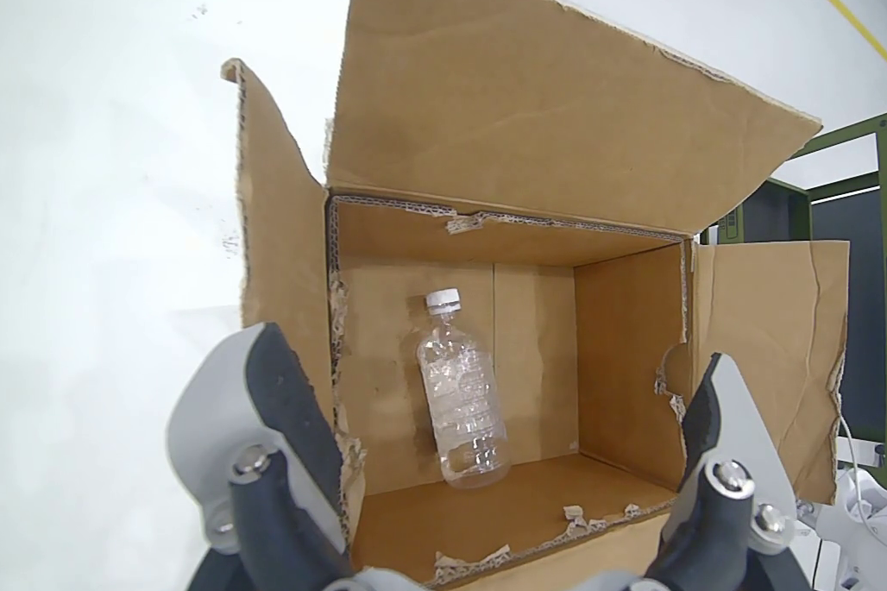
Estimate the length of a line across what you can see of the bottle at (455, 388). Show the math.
Real span ≈ 6.3 cm
Edges: (427, 395), (494, 380)
Span in the image = √((494 − 427)² + (395 − 380)²) = 69 px
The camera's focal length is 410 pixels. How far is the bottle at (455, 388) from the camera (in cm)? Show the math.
Distance = focal length × real span / span in the image = 410 × 6.3 / 69 = 37.4 cm
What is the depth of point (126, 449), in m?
0.29
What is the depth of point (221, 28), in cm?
32.0
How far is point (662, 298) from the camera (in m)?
0.39
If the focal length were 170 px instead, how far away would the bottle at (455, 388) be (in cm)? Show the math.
Distance = focal length × real span / span in the image = 170 × 6.3 / 69 = 15.5 cm
